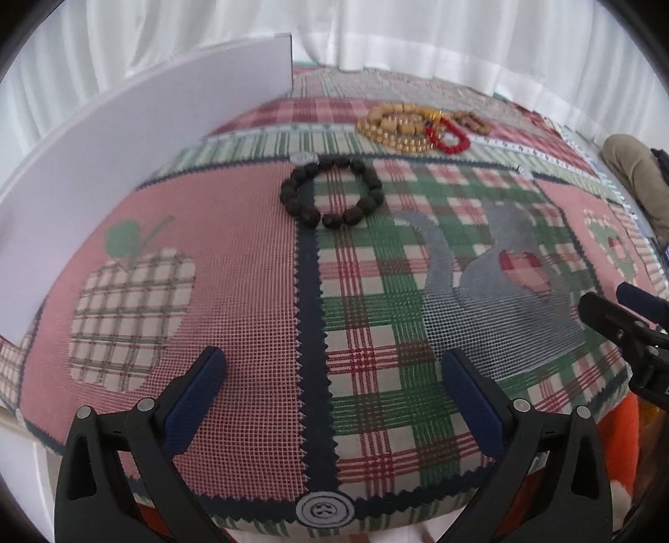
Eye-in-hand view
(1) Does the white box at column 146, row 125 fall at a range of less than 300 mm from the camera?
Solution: yes
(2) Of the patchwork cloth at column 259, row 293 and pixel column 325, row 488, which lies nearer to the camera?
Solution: pixel column 325, row 488
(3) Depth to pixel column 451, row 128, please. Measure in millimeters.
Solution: 245
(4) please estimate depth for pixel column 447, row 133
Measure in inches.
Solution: 9.8
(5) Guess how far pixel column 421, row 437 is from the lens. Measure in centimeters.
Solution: 8.5
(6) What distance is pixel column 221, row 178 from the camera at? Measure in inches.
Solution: 7.2
